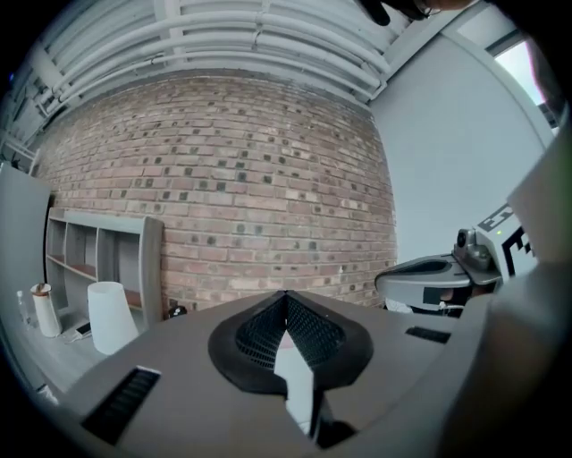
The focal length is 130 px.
Input: Work out how far the spot at (360, 261) is from the camera's viewpoint. I need it in millimeters. No need to be exact.
Output: around 693 millimetres
Input: Does the spot at (402, 293) sit beyond the 230 millimetres mark from the camera?
Output: no
Input: what is distance of the spot at (240, 166) to the camera
I need it in millimeters. No need to be exact.
Output: around 566 millimetres
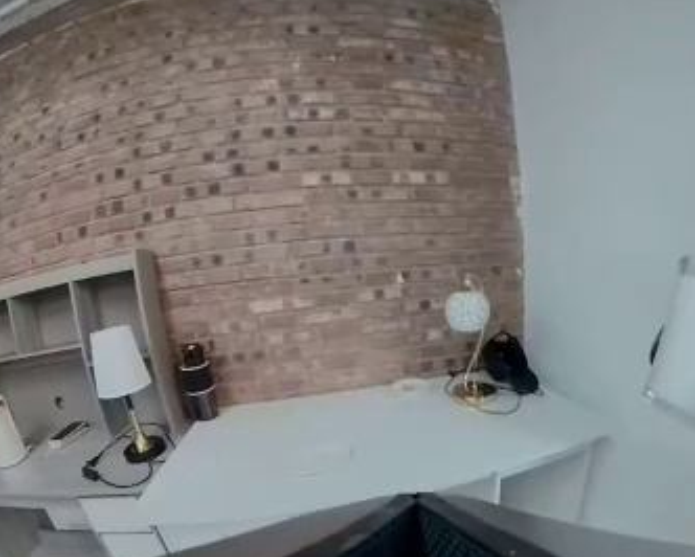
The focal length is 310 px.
Input: Work out how far the spot at (260, 285) is from the camera's viewpoint. I need it in millimeters. No need to be exact.
Output: around 1082 millimetres
Input: Does the spot at (170, 130) sit beyond the 550 millimetres mark from the camera?
Output: yes
Input: what is distance of the spot at (583, 514) to the camera
I need it in millimeters. No need to be exact.
Output: around 708 millimetres
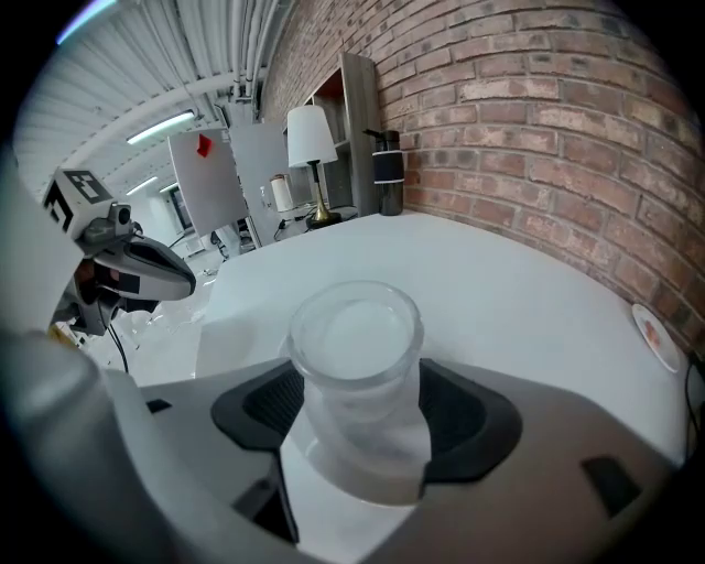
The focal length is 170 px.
Input: Work out how far the spot at (237, 310) is from the camera's viewpoint. I need it in millimeters. No need to be exact.
Output: around 204 millimetres
Input: Does the spot at (387, 275) sit beyond the 100 millimetres mark from the camera?
Output: yes
Input: what is distance of the spot at (491, 198) to the camera
I need it in millimeters. No need to be exact.
Output: around 301 millimetres
